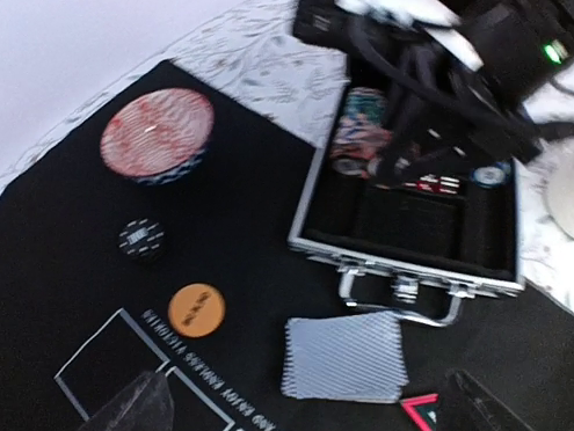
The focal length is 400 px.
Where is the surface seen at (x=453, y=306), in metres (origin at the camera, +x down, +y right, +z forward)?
(0.077, 0.138, 0.304)

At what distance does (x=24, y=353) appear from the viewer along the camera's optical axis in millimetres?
318

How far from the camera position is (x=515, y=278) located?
29.6cm

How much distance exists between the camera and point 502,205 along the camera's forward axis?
348 mm

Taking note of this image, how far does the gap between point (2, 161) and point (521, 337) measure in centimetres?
63.2

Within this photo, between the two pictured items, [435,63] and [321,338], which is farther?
[321,338]

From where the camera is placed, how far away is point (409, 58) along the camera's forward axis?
184mm

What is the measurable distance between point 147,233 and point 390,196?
236 mm

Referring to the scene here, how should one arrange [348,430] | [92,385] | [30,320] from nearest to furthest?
[348,430] < [92,385] < [30,320]

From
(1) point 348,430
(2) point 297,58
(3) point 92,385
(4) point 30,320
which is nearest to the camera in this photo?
(1) point 348,430

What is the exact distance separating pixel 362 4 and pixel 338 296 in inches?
9.44

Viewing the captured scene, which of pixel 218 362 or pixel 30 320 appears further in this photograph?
pixel 30 320

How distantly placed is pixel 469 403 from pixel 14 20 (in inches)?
20.61

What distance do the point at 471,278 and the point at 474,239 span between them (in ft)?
0.183

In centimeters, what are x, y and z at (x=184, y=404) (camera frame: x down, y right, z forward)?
(15.7, -8.5, 29.5)

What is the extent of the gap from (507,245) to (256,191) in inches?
9.71

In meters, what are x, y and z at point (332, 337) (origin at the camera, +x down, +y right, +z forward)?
(0.093, 0.034, 0.291)

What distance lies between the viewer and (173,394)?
300 mm

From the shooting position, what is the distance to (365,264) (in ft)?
1.051

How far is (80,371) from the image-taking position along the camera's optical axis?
311 millimetres

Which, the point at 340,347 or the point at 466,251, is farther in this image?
the point at 466,251

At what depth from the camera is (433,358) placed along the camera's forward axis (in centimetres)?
30.0

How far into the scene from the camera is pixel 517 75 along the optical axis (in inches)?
6.48
